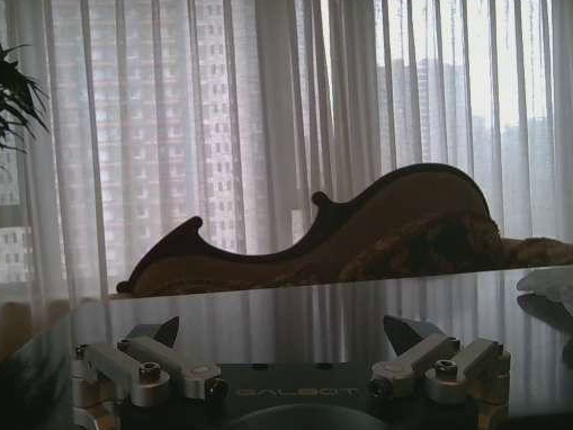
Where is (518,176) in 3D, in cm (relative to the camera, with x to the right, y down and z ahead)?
(141.1, -23.6, 278.6)

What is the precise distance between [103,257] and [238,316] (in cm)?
203.1

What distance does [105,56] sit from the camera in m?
2.331

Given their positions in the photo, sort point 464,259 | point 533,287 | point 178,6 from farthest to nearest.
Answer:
point 178,6 > point 464,259 > point 533,287

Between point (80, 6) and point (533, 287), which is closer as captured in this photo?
point (533, 287)

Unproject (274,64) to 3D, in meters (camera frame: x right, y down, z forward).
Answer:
(-0.073, -0.844, 2.502)

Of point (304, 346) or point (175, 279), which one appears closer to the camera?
point (304, 346)

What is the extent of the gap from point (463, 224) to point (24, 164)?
7.127ft

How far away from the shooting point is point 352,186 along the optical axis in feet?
8.541

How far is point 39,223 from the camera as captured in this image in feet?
7.537

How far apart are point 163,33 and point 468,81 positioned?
70.91 inches

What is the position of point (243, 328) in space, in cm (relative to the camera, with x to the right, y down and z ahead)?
(-4.7, 12.3, 48.0)

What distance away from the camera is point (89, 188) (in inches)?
91.49

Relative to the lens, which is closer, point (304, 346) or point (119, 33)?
point (304, 346)

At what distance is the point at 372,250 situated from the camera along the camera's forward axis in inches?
70.47

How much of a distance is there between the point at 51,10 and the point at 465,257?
2365 millimetres

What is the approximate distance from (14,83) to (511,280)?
1.790 meters

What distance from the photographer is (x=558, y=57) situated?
9.278ft

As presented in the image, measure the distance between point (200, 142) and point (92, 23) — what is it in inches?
33.52

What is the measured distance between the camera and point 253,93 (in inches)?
97.67

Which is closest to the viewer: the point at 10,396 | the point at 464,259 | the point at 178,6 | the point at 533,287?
the point at 10,396

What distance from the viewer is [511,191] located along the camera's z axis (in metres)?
2.780

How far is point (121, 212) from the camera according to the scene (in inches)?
92.70
